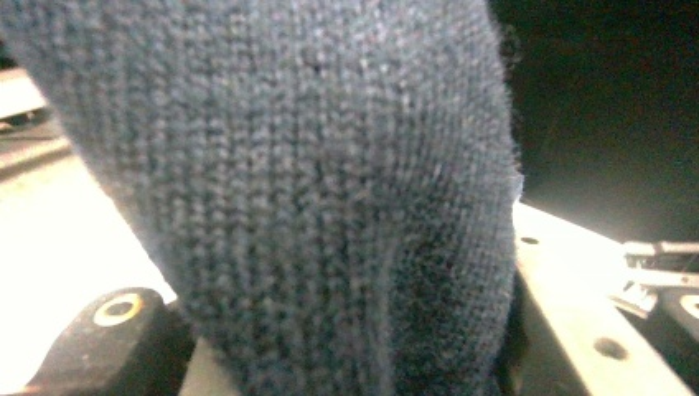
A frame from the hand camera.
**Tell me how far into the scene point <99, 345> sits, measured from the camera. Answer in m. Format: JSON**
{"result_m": 0.060}

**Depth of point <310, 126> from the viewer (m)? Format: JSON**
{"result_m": 0.049}

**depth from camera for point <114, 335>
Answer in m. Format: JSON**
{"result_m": 0.062}

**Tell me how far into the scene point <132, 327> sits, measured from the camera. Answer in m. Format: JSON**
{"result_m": 0.064}

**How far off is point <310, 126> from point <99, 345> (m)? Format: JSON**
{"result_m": 0.052}

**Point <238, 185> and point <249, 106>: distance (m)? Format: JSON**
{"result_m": 0.011}

